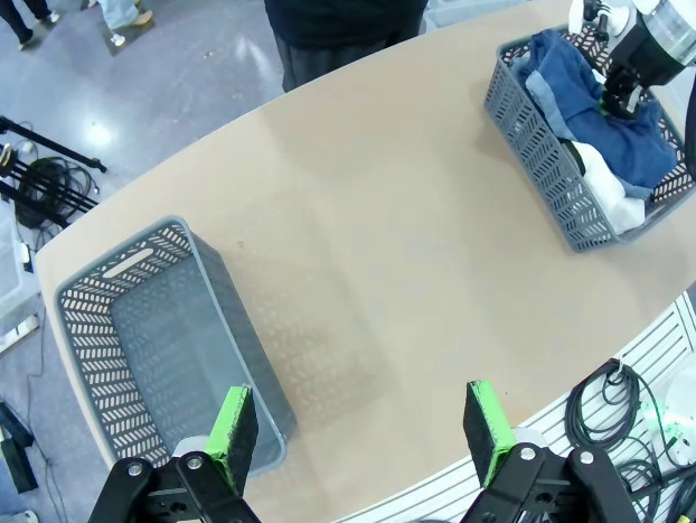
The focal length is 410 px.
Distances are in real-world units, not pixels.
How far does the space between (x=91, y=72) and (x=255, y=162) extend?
73.04 inches

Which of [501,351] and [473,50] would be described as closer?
[501,351]

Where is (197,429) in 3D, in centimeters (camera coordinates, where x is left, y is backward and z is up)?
(21.3, -51.2, -23.7)

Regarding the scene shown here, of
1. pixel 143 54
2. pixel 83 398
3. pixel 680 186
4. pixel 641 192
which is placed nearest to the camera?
pixel 641 192

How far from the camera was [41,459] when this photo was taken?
1319 millimetres

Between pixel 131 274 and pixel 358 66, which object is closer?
pixel 131 274

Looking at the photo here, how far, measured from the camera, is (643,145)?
1.320 feet

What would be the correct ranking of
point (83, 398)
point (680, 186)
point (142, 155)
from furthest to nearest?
point (142, 155), point (83, 398), point (680, 186)

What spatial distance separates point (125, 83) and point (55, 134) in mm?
470

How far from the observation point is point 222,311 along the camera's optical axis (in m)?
0.417

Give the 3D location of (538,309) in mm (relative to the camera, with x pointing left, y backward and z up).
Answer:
(-267, -522, -67)

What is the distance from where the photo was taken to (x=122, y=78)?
5.395ft

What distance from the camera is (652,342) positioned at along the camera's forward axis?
0.633m

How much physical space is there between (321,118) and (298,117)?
0.119 ft

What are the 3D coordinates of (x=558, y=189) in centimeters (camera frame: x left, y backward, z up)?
(-28.4, -48.9, 9.7)

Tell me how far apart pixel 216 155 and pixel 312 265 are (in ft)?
0.757

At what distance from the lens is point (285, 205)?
0.564 m

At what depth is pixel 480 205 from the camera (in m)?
0.549

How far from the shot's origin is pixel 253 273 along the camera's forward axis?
1.805 ft

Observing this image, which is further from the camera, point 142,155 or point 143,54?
point 143,54

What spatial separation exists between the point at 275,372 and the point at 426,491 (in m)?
0.353

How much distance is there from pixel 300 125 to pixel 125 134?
4.642 ft

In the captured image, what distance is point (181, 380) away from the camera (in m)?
0.526
